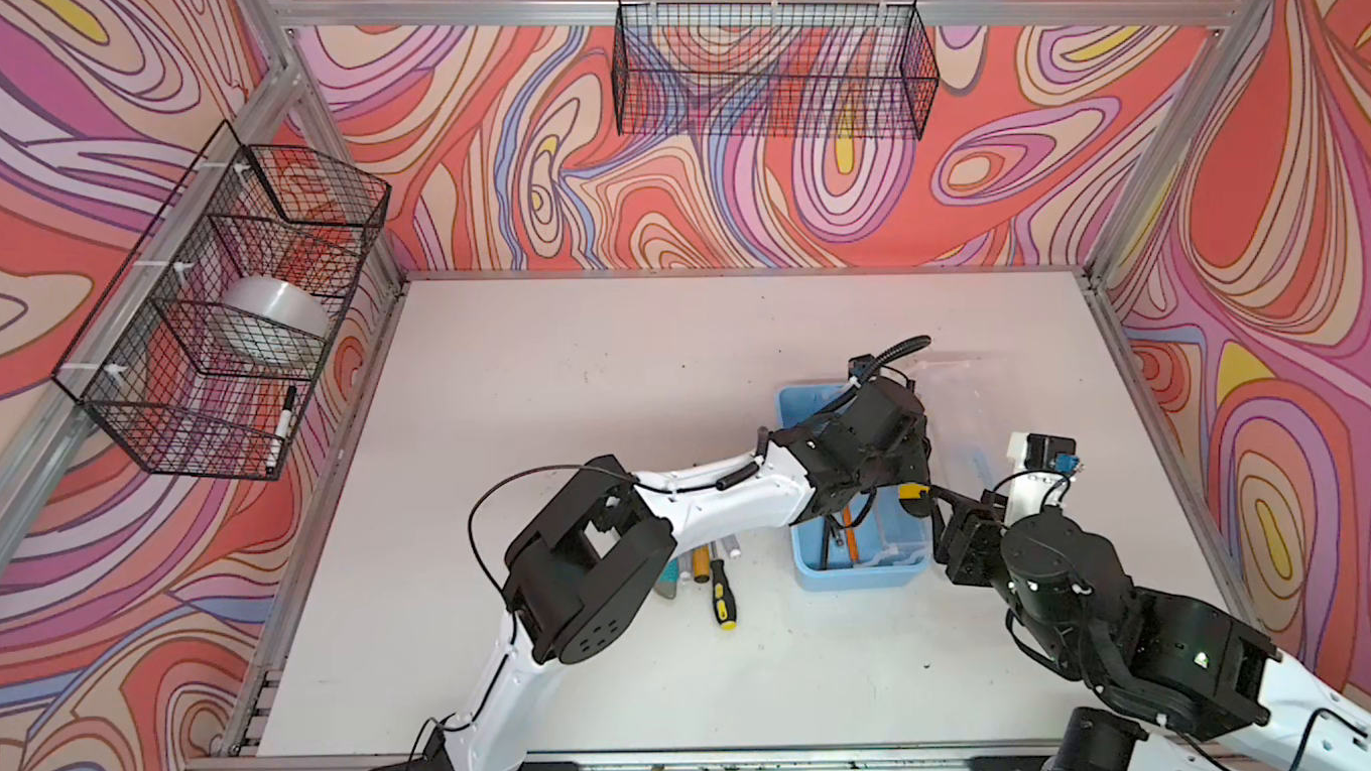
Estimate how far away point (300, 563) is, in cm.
95.9
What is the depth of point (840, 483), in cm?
68.7
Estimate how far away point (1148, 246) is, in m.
1.159
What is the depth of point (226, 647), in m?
0.840
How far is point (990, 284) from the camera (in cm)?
126.7
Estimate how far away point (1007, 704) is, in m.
0.826
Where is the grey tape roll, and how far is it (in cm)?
(276, 326), 71.2 cm
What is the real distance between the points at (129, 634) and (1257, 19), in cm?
142.3
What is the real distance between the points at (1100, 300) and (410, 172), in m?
1.151
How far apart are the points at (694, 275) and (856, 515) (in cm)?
59.5
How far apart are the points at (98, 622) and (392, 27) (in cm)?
73.3
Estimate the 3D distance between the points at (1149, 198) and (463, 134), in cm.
104.5
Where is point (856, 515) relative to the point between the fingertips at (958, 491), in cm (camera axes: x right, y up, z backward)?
-8.6, -4.1, -7.3
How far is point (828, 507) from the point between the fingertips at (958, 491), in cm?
14.0
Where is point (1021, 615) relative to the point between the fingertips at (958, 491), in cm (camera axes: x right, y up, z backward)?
0.2, -6.9, 14.5
